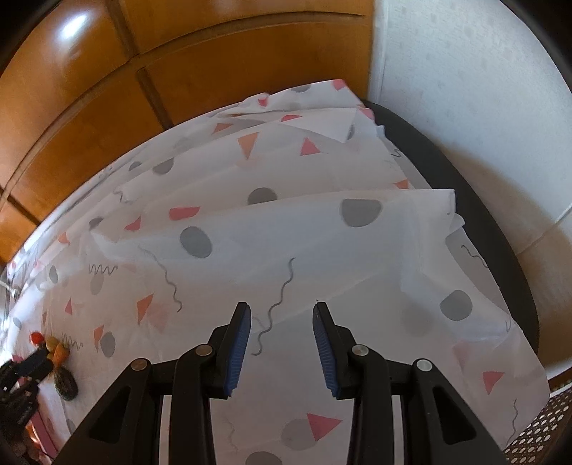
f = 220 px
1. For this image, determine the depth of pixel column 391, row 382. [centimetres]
6.2 centimeters.
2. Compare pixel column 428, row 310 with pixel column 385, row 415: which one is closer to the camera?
Pixel column 385, row 415.
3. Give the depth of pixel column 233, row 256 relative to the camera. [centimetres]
18.0 centimeters.
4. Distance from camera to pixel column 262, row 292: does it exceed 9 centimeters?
Yes.
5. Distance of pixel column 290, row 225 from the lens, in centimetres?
16.2 centimeters.
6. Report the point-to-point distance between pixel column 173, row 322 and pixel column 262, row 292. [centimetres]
8.9 centimeters.
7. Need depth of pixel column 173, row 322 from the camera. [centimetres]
17.7 centimeters.
